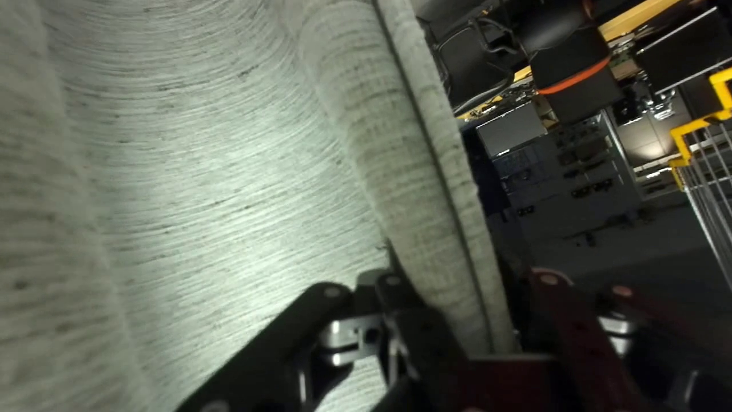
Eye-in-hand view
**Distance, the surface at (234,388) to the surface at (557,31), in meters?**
3.251 m

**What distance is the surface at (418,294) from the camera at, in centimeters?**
12.0 cm

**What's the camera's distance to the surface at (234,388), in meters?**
0.085 m

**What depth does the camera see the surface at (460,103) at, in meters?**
2.799 m

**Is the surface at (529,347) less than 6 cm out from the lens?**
No

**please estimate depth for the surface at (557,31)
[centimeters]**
280.8 cm

